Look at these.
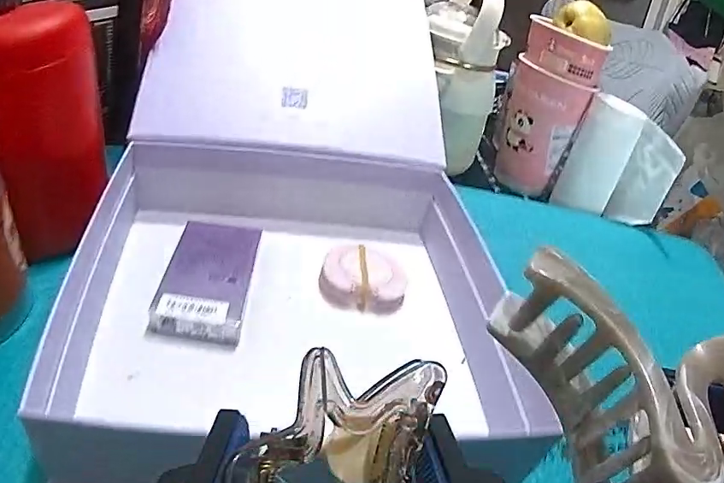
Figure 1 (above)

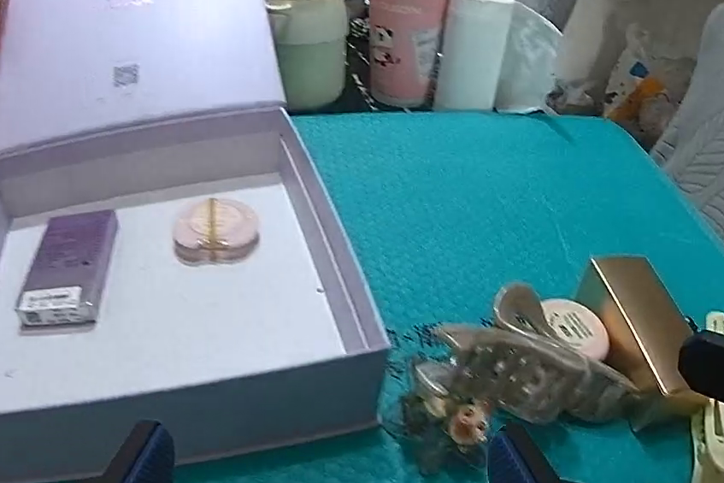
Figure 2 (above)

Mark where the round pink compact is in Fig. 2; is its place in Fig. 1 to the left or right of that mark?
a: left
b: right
b
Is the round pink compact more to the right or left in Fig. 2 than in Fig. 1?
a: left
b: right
a
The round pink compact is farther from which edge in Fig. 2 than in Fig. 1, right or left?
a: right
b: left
a
